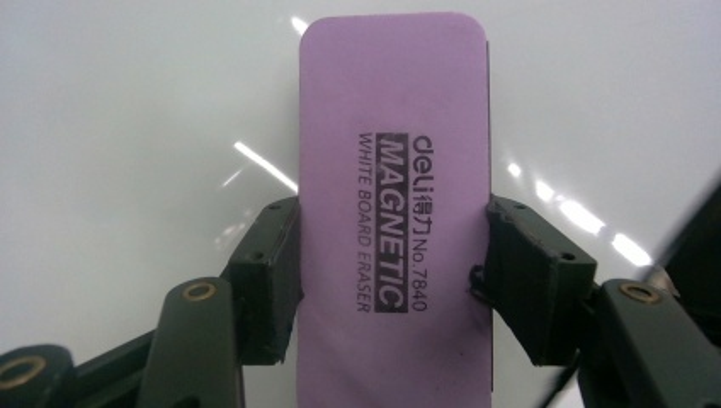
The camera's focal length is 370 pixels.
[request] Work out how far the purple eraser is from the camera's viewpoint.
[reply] approximately 98 mm
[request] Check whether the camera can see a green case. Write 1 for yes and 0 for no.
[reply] 0
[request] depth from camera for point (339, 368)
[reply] approximately 97 mm
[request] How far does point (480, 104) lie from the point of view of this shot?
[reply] approximately 97 mm
